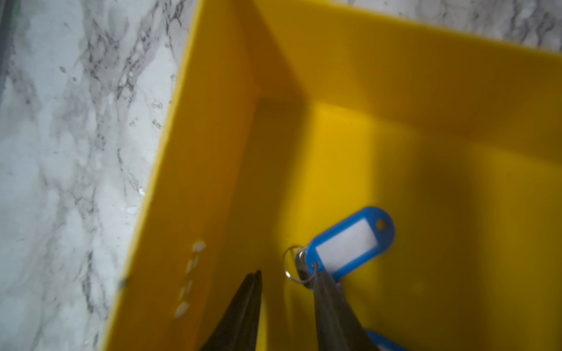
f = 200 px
(1) Distance, please: fingertips to the blue-tagged keys at (350, 243). Tell me briefly.
Solution: 3.9 centimetres, roughly.
